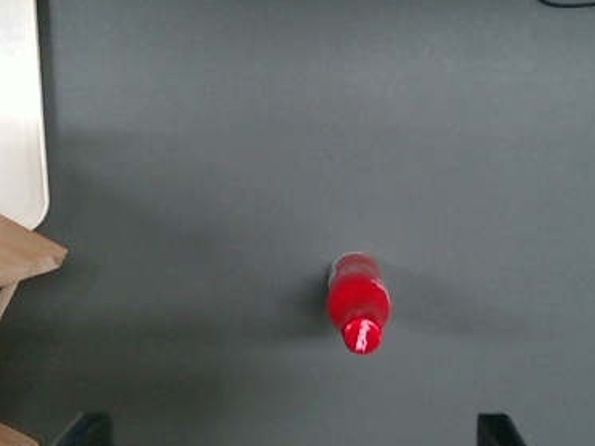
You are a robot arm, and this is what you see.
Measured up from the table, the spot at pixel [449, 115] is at 0 in.
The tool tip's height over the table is 18 in.
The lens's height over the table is 24 in.
